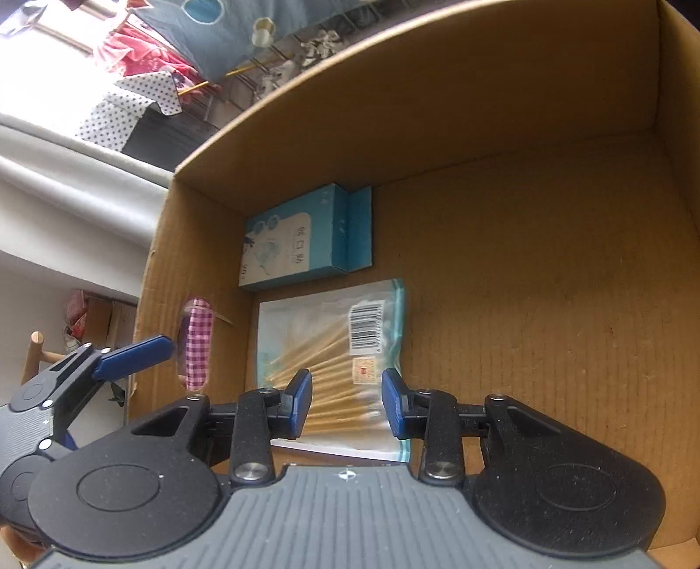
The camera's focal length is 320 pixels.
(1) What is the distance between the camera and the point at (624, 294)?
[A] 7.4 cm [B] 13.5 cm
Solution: [B]
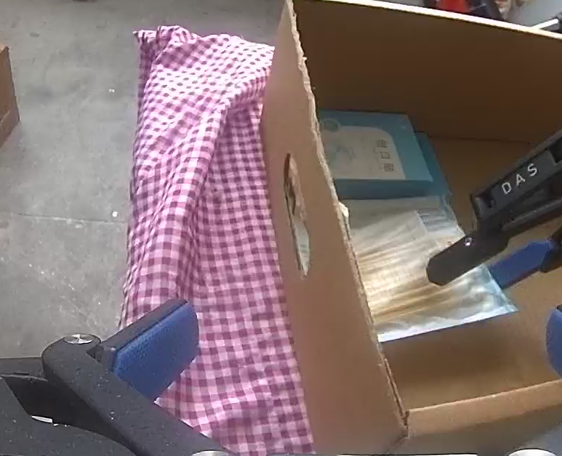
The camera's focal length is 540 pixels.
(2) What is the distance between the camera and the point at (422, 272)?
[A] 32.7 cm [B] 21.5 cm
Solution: [A]
